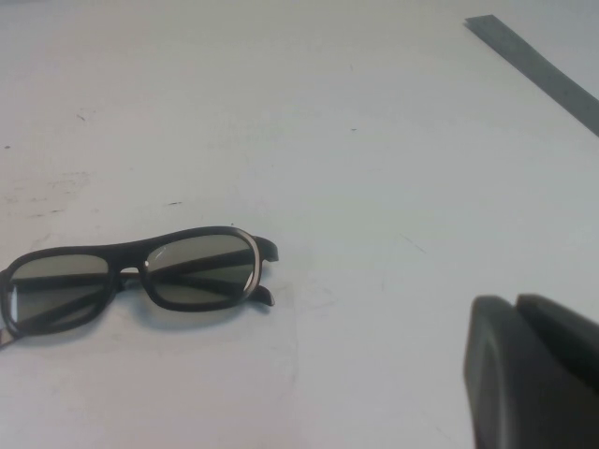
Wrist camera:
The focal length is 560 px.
The camera's distance to the spot at pixel column 80, row 269 comes out to 298 millimeters.
The spot at pixel column 491, row 340 is at a depth of 102 millimeters.
The distance separating the spot at pixel column 139, row 149 and the spot at pixel column 226, row 344 is roughly 200 millimeters.
Measured in 3D, the distance from the spot at pixel column 80, row 269 to the spot at pixel column 95, row 233 is 56 millimeters.
Between the spot at pixel column 505, row 293 and the spot at pixel column 139, row 149, the one more in the foreground is the spot at pixel column 505, row 293.
The camera sees the spot at pixel column 226, row 344 at a depth of 281 millimeters.
The estimated distance from the spot at pixel column 491, row 340 to the spot at pixel column 505, row 293 is 207 millimeters.
